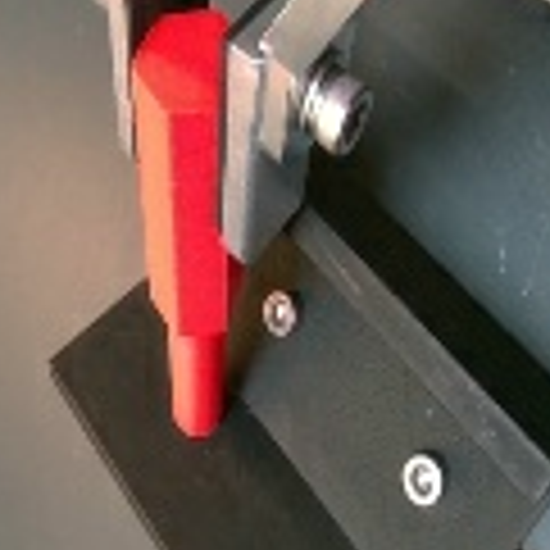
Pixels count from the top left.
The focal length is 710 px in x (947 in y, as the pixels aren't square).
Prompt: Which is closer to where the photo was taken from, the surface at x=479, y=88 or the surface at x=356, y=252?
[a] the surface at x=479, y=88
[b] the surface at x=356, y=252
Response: b

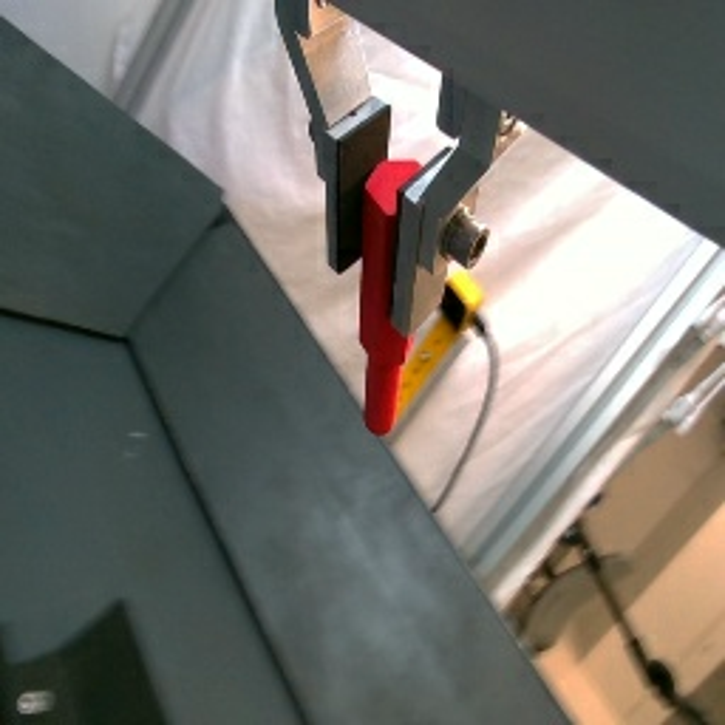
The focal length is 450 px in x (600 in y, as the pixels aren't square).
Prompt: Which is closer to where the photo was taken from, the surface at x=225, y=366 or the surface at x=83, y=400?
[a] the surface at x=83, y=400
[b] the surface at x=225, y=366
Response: a

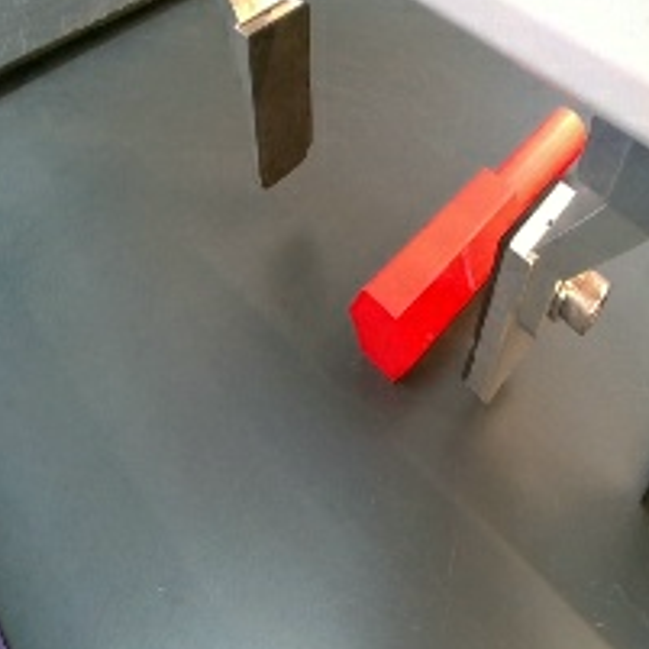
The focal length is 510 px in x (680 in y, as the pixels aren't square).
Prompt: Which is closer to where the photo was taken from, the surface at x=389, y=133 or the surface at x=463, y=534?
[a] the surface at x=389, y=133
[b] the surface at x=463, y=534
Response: b

